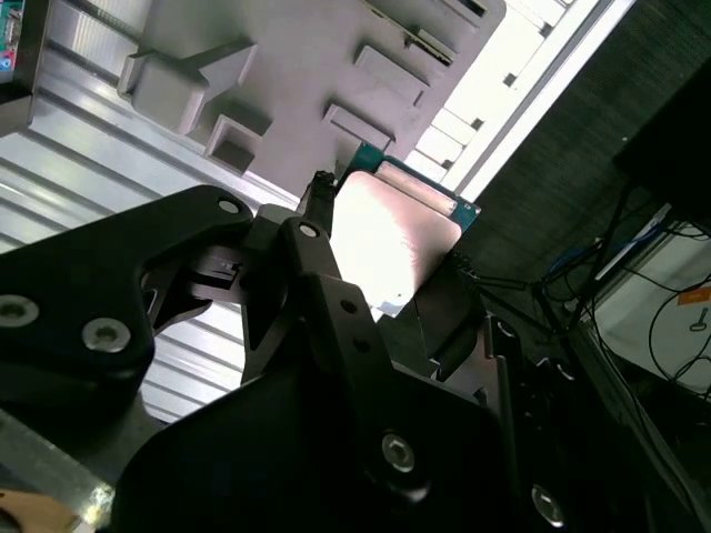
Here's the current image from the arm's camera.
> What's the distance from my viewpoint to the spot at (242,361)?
Approx. 50 centimetres.
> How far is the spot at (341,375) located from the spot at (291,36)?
Approx. 31 centimetres.
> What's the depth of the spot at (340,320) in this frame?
Approx. 8 centimetres.
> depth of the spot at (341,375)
Approx. 7 centimetres.
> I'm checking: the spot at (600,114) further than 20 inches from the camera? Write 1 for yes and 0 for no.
1
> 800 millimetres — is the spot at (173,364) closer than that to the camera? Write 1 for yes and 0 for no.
1
